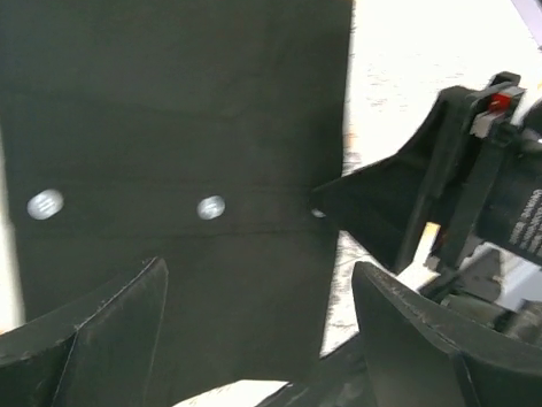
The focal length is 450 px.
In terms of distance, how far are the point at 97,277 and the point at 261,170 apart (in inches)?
4.93

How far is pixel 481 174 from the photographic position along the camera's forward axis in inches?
8.29

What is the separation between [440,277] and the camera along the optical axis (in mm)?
469

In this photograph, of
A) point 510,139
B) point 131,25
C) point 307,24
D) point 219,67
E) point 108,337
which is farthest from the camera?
point 307,24

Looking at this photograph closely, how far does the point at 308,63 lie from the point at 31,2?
173 millimetres

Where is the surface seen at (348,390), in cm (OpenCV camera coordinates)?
(7.3, 17.7, 42.1)

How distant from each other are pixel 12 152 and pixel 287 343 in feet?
0.792

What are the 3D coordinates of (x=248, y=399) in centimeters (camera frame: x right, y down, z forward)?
(-1.8, 15.6, 35.3)

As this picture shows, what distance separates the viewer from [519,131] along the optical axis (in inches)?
8.14

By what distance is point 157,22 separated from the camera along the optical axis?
0.249 metres

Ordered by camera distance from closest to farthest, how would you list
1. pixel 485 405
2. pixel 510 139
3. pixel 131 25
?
pixel 485 405
pixel 510 139
pixel 131 25

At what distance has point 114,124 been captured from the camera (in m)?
0.247

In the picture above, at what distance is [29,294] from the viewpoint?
0.241 m

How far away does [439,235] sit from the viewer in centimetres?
24.7

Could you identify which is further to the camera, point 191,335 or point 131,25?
point 191,335

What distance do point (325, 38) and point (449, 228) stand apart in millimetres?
166

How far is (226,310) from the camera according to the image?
31.7 cm

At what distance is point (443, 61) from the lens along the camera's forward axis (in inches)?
15.77

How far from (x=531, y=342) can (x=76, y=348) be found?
0.406 meters

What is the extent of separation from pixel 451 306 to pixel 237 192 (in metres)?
0.282

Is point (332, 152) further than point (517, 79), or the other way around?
point (332, 152)

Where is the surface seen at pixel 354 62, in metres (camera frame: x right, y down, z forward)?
(0.063, -0.106, 0.344)

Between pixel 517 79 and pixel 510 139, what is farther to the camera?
pixel 517 79
